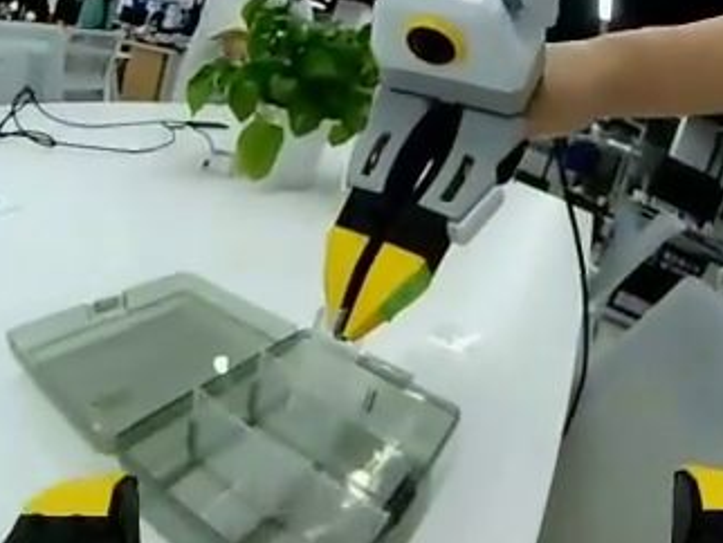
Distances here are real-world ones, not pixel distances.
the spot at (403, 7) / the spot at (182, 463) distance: 24 cm
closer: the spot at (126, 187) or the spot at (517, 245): The spot at (126, 187)
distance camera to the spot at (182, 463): 23 cm
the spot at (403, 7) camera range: 18 cm
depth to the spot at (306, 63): 64 cm
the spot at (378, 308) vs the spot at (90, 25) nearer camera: The spot at (378, 308)
